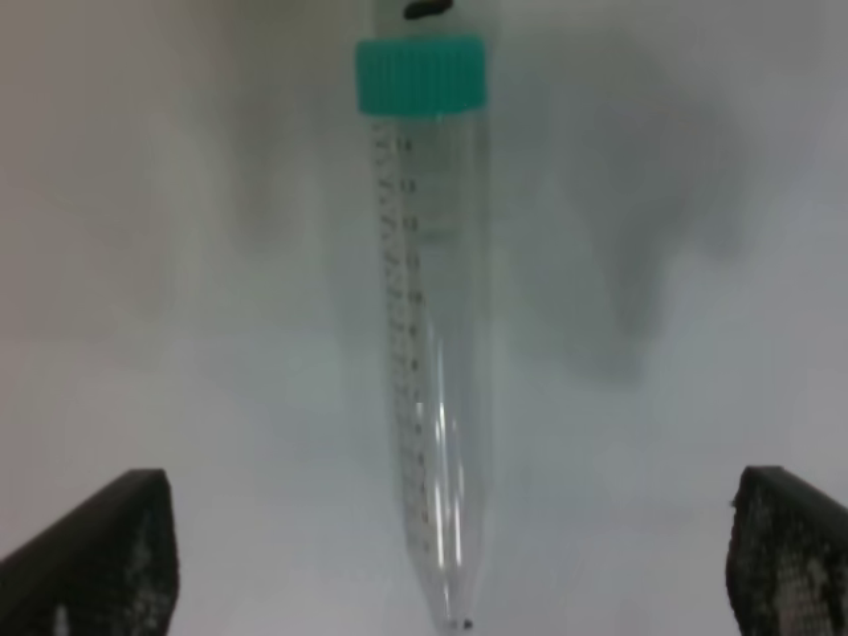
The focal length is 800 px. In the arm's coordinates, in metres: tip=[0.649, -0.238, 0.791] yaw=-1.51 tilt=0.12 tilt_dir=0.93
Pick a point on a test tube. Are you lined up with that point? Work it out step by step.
Test tube: at (427, 345)
Going straight down, the gripper lands at: (454, 382)
Gap right in the image ~ -0.006 m
Gap up in the image ~ 0.008 m
Image right, in the arm's axes = (cos(yaw), sin(yaw)) = (cos(-1.51), sin(-1.51)) = (0.061, -0.998)
Image up, in the arm's axes = (-sin(yaw), cos(yaw)) = (0.998, 0.061)
Move = gap right * image right + gap up * image up = -0.006 * (0.061, -0.998) + 0.008 * (0.998, 0.061) = (0.008, 0.006) m
New position = tip + move = (0.649, -0.238) + (0.008, 0.006) = (0.657, -0.232) m
Distance to move = sqrt(0.008**2 + 0.006**2) = 0.010 m
Lined up (within 0.02 m)? 0.010 < 0.02, so yes
